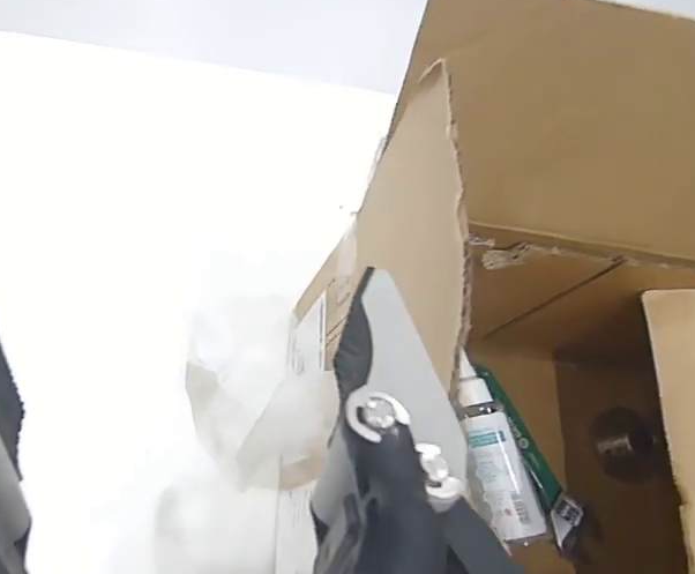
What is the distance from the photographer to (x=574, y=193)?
342 mm

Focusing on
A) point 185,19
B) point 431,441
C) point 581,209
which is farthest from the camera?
point 185,19

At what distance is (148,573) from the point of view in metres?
0.351

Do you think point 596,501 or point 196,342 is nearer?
point 196,342

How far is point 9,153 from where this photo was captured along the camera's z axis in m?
0.421

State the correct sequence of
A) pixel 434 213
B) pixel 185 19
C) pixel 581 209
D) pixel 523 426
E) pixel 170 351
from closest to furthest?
1. pixel 434 213
2. pixel 581 209
3. pixel 170 351
4. pixel 523 426
5. pixel 185 19

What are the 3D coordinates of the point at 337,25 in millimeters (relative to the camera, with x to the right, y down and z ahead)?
(-19, -677, 1467)

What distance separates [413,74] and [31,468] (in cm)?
34.5

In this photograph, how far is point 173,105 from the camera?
0.494 metres

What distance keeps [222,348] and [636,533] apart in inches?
13.34

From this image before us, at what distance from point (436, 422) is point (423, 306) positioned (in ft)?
0.302

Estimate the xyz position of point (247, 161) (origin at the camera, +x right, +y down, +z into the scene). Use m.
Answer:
(-0.087, -0.114, 0.497)

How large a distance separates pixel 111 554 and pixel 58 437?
8.8 centimetres

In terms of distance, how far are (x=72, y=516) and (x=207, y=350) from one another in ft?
0.506

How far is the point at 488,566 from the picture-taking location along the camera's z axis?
0.097 meters

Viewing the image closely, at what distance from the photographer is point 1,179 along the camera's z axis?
41.0 centimetres

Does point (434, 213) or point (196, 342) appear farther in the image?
point (196, 342)

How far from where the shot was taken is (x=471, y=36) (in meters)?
0.286

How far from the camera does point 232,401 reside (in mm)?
412

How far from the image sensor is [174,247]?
1.453 ft

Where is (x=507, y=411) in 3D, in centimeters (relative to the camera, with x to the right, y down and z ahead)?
(11.9, 9.6, 47.9)

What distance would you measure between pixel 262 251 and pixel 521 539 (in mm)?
277

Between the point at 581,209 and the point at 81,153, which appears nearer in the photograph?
the point at 581,209
